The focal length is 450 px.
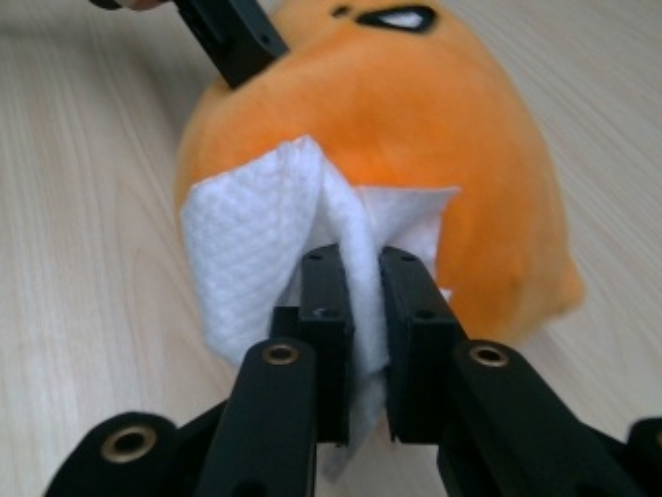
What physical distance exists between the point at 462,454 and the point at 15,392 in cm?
15.1

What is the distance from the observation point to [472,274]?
120 millimetres

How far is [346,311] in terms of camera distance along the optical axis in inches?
2.95

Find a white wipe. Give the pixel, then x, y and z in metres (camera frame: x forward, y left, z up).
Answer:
(257, 239), at (0.096, 0.016, 0.002)

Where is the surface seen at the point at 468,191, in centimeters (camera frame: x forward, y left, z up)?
(11.7, -3.5, 1.5)

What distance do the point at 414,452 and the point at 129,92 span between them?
0.228m

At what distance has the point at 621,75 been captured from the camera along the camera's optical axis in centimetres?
34.3

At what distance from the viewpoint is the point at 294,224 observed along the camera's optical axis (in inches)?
3.82

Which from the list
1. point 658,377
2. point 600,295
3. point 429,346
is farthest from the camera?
point 600,295

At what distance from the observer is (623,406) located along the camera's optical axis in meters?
0.184

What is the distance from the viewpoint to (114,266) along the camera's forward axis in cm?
18.1

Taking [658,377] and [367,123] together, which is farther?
[658,377]

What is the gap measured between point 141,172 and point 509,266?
17.0cm

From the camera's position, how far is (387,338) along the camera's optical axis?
0.087 metres

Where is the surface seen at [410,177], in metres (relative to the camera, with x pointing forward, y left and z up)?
(0.114, -0.020, 0.018)

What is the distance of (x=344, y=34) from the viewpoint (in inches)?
5.17

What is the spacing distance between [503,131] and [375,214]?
0.056m

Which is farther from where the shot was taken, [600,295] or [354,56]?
[600,295]
